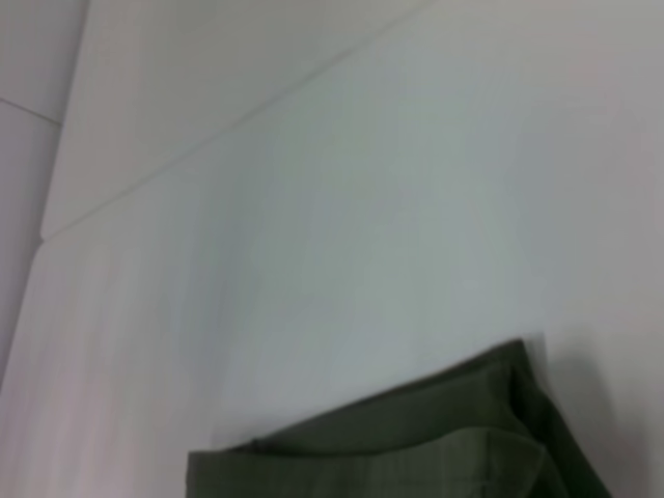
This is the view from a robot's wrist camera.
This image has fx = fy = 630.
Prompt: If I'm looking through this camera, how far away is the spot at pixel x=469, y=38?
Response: roughly 35.0 centimetres

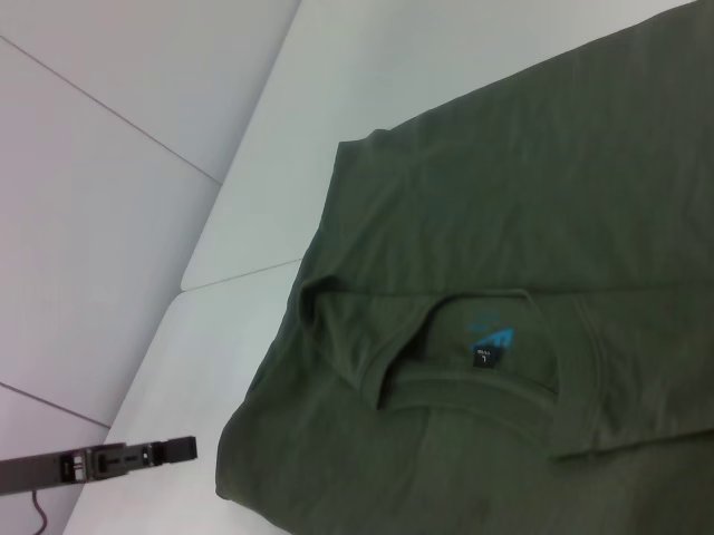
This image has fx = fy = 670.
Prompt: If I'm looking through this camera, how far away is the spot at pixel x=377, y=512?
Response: roughly 44.2 centimetres

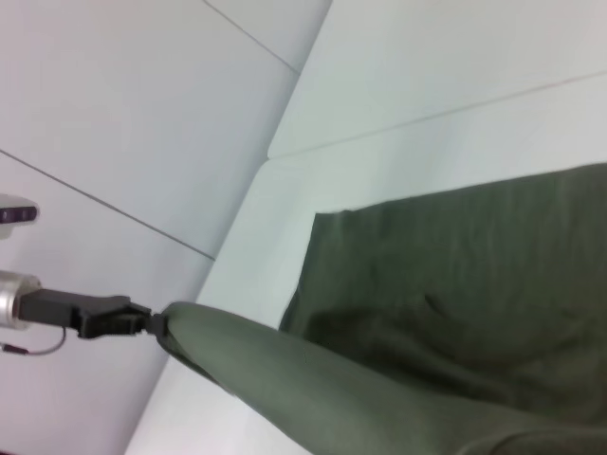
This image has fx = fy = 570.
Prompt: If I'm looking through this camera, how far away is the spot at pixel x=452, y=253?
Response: roughly 52.6 centimetres

